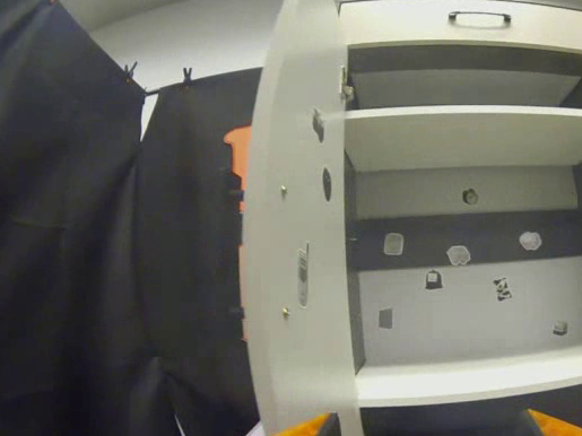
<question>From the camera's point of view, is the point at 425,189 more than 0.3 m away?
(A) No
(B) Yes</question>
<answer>B</answer>
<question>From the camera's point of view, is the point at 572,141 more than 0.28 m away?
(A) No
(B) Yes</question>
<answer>B</answer>
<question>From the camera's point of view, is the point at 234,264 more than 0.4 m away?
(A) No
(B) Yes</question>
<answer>B</answer>
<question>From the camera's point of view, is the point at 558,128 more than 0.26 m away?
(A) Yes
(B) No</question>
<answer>A</answer>
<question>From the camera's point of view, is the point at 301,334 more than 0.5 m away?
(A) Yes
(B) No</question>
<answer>B</answer>
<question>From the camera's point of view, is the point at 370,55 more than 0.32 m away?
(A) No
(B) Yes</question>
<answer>B</answer>
